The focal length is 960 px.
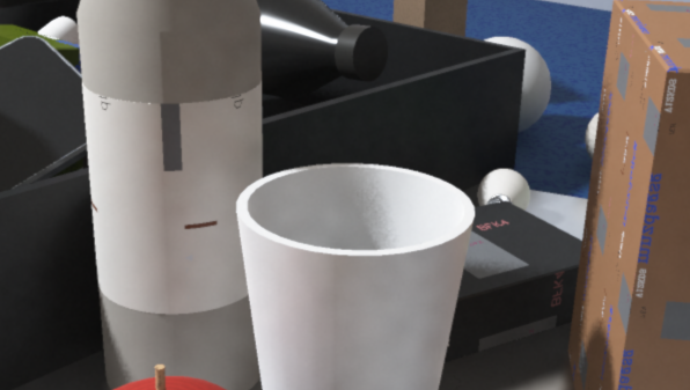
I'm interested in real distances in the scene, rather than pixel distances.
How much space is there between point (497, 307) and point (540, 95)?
0.886 feet

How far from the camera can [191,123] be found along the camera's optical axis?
307 millimetres

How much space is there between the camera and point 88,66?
31.0 cm

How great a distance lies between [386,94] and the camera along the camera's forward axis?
1.559ft

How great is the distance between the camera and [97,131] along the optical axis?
31.6 centimetres

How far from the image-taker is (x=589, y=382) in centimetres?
32.9

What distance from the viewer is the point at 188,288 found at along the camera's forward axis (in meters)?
0.328

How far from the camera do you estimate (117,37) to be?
0.297 metres

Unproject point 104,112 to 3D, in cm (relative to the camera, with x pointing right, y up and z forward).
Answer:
(-7.7, 2.6, 31.0)

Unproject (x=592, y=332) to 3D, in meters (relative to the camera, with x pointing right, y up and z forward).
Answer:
(0.086, -0.048, 0.332)

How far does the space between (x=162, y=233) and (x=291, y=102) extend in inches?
15.36

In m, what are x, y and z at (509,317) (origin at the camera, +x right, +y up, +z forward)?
(0.067, -0.050, 0.390)

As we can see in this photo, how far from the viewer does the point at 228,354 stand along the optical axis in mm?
345

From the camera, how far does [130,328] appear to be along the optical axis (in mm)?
337
